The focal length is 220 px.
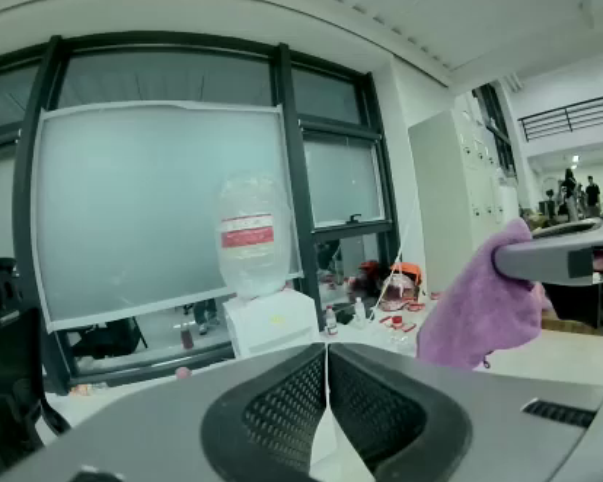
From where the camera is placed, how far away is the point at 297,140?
56.71 inches

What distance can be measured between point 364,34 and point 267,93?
3.312 feet

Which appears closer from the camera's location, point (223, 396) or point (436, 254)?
point (223, 396)

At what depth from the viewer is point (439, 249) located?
148.3 centimetres

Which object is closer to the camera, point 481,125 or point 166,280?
point 166,280

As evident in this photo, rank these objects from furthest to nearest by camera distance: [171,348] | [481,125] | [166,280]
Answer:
1. [481,125]
2. [171,348]
3. [166,280]

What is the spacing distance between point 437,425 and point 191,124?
5.132 feet

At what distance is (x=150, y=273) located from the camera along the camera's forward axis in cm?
111.3

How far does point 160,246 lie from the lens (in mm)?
1141

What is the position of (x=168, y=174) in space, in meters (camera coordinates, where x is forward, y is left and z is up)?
(1.151, 0.774, 0.381)

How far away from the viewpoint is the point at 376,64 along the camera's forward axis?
1662 millimetres

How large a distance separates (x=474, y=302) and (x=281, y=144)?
60.46 inches

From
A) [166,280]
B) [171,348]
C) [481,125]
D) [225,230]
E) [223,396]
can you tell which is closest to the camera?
[223,396]

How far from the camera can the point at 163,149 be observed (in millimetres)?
1135

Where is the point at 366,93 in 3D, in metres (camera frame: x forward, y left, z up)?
(1.840, -0.610, 1.443)

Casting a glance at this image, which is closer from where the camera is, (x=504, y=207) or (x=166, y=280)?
(x=166, y=280)

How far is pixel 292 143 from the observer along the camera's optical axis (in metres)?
1.422

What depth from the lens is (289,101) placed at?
4.574 feet

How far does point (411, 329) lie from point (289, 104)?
167.4 cm

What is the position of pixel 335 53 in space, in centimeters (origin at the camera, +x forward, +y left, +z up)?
(151.7, -26.2, 161.3)

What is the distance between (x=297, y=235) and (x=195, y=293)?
28.45 inches

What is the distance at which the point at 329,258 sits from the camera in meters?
1.896

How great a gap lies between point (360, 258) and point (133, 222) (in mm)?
1900
